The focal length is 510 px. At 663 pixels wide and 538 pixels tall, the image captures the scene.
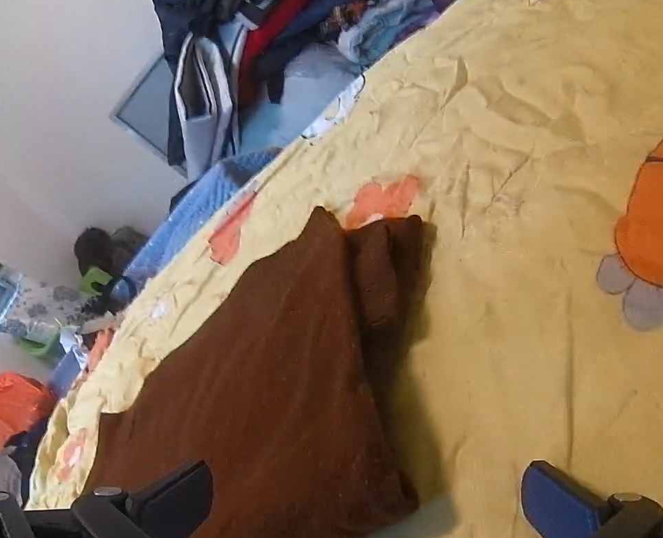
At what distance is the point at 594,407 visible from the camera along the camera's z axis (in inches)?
5.45

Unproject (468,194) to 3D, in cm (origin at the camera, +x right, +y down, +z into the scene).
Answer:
(7.2, -4.1, 26.7)

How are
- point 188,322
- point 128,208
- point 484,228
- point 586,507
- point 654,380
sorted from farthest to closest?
point 128,208 > point 188,322 > point 484,228 > point 654,380 > point 586,507

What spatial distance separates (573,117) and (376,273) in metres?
0.13

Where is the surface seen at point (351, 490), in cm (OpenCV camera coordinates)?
(0.7, 8.2, 18.1)

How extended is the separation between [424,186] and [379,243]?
0.200 ft

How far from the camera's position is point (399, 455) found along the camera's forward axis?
7.55 inches

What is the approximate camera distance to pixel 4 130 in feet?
8.52

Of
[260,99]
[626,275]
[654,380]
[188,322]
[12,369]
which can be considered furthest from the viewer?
[12,369]

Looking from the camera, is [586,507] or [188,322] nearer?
[586,507]

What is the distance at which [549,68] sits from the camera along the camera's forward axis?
28.3cm

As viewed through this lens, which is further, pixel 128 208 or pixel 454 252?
pixel 128 208

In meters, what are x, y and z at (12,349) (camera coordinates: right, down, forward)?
(-1.706, 0.356, 2.358)

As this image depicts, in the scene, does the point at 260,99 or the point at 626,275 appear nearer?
the point at 626,275

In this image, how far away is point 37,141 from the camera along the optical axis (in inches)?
104.34

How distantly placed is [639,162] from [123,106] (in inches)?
106.92

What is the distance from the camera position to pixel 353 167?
16.79 inches

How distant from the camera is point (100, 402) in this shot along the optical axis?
0.66 meters

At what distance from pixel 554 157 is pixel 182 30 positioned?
192.6 centimetres

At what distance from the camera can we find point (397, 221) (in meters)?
0.28

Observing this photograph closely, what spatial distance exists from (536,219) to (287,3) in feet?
5.82

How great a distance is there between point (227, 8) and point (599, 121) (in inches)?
70.98

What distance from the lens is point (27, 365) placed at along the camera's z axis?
2.34 m
